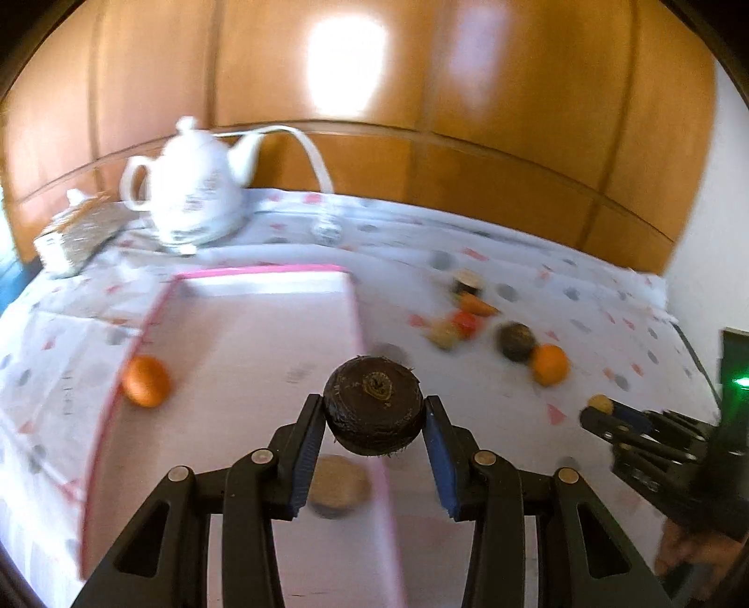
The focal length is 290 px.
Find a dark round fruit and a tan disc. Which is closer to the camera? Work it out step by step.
Dark round fruit: pixel (371, 409), depth ≈ 10.3 cm
Tan disc: pixel (335, 487), depth ≈ 13.4 cm
Compare the depths: 10.3 < 13.4
Closer: dark round fruit
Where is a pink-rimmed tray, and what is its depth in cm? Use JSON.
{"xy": [164, 304], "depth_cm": 22.9}
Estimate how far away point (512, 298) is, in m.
0.353
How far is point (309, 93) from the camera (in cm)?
34.9
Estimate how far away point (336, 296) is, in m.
0.291
